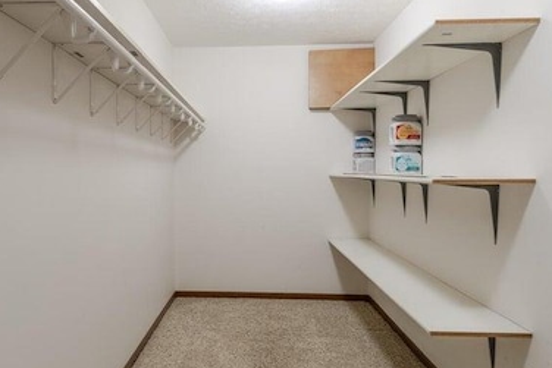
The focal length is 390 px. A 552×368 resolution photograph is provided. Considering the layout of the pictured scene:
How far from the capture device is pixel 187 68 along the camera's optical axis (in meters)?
3.44

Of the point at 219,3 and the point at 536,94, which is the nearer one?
the point at 536,94

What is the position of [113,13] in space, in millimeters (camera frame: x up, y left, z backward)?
(871, 840, -1921)

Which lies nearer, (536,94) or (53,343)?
(53,343)

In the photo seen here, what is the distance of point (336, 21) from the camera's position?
9.95 feet

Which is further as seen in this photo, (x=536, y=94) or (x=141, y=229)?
(x=141, y=229)

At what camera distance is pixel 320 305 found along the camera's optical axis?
134 inches

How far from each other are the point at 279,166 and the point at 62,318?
241 centimetres

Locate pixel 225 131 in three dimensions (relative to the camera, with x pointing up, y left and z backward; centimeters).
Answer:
(47, 48, -347)

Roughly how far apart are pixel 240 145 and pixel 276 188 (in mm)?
499

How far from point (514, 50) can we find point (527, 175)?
49 centimetres

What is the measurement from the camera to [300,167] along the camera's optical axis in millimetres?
3519

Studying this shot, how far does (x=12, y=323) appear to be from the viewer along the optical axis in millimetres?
1032

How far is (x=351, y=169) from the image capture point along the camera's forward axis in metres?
3.57

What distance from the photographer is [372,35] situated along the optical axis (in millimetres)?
3410

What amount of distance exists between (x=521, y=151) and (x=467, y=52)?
54 cm

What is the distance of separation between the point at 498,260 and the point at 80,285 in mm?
1710

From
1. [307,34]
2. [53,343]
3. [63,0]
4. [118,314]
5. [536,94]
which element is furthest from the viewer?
[307,34]

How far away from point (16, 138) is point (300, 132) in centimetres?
264

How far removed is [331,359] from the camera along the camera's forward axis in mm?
2410

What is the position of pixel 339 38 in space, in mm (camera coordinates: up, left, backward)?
(1215, -501, -3436)

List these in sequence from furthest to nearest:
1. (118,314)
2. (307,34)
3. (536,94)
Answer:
1. (307,34)
2. (118,314)
3. (536,94)

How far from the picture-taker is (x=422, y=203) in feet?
8.16
